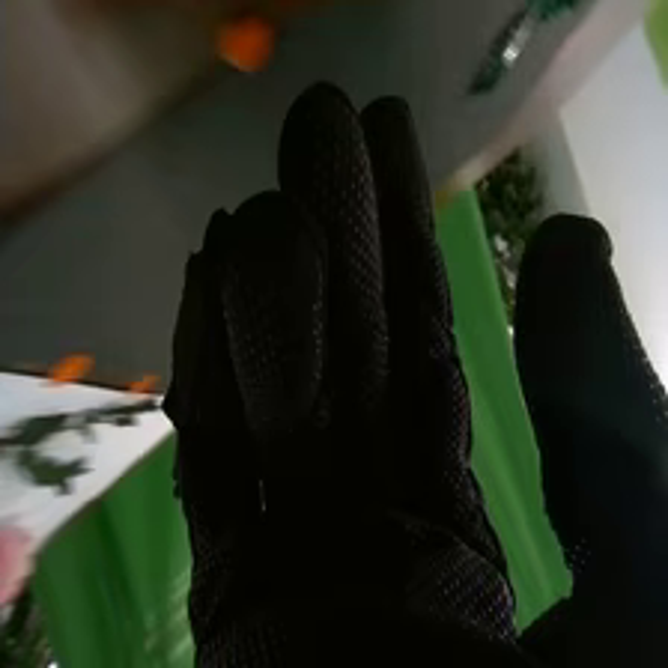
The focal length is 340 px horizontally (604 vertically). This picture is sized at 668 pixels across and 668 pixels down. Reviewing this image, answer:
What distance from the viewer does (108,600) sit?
1.212 meters

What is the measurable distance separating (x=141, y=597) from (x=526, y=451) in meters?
1.577

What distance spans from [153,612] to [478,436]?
4.427ft

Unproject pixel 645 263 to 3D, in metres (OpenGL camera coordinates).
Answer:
(2.048, 0.254, -2.219)

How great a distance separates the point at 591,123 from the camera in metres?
2.288

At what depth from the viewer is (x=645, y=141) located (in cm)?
219.5

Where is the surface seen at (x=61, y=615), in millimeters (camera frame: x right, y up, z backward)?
(-970, -562, -1174)

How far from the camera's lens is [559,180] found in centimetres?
243.2

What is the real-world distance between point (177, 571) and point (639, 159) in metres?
3.000

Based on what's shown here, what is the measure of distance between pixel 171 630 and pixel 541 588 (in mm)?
1517

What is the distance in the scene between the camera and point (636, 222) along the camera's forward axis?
7.293 feet

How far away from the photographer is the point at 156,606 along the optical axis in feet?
4.082

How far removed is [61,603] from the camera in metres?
1.178

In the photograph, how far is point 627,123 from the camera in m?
2.218

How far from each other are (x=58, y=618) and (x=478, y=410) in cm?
165.2

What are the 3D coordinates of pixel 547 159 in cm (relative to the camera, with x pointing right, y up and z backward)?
(156.2, 72.1, -248.6)

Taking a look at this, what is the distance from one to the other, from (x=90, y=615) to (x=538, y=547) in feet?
5.818

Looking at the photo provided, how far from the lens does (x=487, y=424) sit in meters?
1.446
